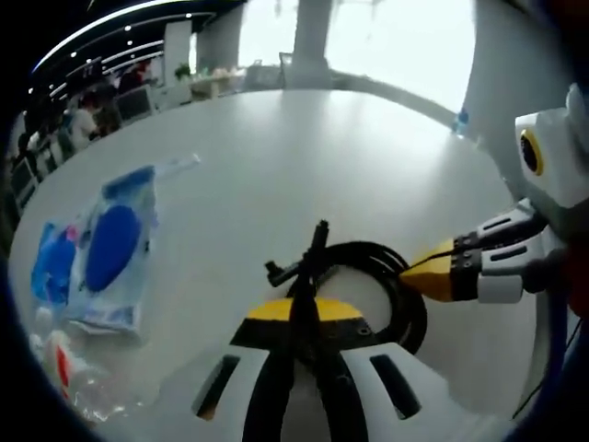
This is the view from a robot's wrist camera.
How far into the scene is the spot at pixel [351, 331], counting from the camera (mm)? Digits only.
70

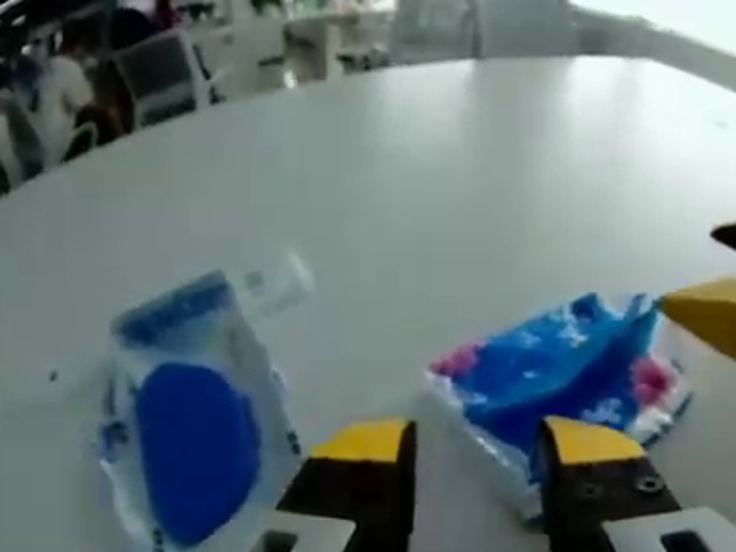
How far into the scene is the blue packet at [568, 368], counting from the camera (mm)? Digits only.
174

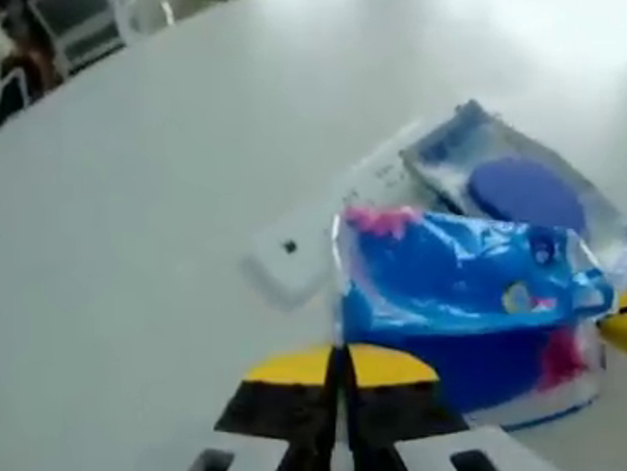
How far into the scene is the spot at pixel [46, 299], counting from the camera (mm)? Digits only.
253

